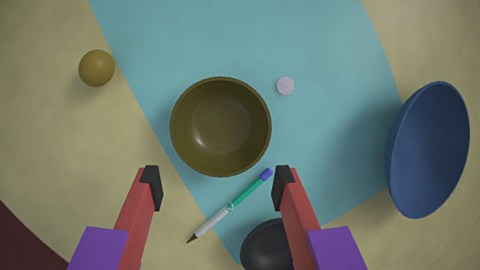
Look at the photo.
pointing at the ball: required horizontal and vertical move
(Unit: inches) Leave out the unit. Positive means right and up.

-4.2, +2.2

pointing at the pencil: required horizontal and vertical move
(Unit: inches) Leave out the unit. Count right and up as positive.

+0.6, -3.2

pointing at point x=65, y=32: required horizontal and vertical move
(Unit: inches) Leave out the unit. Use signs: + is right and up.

-6.8, +3.8

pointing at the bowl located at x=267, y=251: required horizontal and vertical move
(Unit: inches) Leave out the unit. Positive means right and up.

+2.3, -5.7

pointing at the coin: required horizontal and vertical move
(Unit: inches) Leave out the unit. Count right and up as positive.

+2.5, +1.2

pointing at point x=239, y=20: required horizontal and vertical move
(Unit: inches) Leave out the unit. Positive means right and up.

+0.8, +3.5

